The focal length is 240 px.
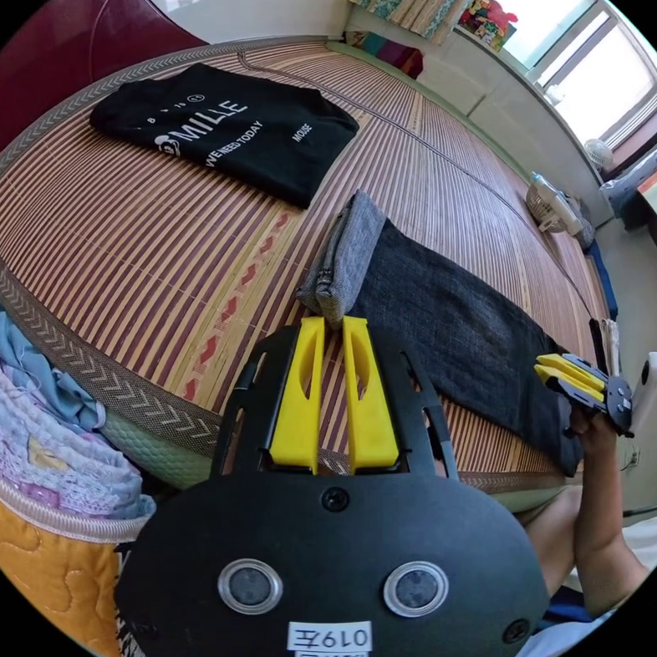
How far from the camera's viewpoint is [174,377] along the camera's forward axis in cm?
22.9

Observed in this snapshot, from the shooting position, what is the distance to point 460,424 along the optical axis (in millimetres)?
359

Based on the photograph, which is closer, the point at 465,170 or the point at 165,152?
the point at 165,152

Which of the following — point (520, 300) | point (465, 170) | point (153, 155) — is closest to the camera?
point (153, 155)

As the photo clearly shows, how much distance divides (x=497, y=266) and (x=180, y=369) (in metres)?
0.721

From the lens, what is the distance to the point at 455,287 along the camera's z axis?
403mm

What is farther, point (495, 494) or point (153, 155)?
point (495, 494)

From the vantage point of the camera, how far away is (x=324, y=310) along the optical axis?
268 millimetres

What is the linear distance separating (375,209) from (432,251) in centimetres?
15.2

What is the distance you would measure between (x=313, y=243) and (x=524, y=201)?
5.043 feet

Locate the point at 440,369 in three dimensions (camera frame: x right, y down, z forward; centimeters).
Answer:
(18.1, 6.7, 35.5)

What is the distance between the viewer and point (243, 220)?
0.321m

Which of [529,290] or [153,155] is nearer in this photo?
[153,155]

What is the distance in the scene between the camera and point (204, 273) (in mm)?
275

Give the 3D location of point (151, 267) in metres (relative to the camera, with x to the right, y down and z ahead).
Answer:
(-0.228, -0.076, 0.247)

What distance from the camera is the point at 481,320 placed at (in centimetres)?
41.4

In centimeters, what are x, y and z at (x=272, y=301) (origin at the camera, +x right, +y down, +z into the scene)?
(-7.3, -3.5, 30.1)

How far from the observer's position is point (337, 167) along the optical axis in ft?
1.441

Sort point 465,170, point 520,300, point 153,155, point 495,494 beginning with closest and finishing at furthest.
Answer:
point 153,155 < point 495,494 < point 520,300 < point 465,170

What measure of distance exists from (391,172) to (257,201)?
1.200ft

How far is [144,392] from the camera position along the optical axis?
0.208m

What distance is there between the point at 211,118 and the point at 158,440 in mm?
562

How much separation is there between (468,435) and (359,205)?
43.4 cm
